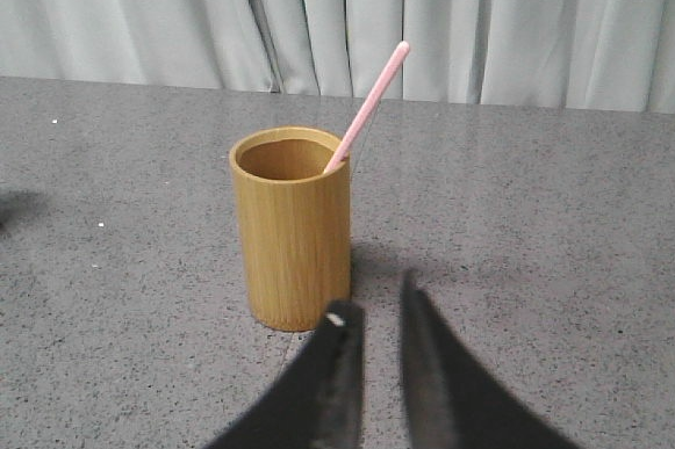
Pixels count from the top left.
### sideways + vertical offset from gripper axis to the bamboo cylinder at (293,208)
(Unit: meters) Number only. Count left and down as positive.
(0.052, 0.072)

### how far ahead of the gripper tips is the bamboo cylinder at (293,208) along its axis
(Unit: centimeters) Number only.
23.8

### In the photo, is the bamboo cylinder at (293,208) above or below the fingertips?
above

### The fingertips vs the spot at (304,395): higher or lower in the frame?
higher

